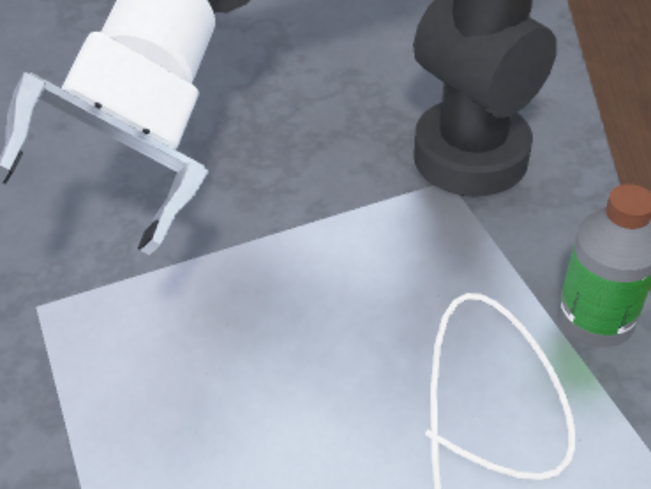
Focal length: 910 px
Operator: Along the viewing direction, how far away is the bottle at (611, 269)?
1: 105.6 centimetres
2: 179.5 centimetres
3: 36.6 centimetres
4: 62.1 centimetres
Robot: 4
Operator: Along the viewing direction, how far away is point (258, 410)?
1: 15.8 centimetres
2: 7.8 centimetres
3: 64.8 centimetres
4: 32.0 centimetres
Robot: 3
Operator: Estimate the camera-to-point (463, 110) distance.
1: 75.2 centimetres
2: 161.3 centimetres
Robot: 1
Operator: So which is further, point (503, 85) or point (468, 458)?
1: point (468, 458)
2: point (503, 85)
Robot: 2
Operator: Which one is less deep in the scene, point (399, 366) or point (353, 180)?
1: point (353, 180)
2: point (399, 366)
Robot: 2
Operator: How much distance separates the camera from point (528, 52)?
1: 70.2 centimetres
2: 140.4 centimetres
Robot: 1
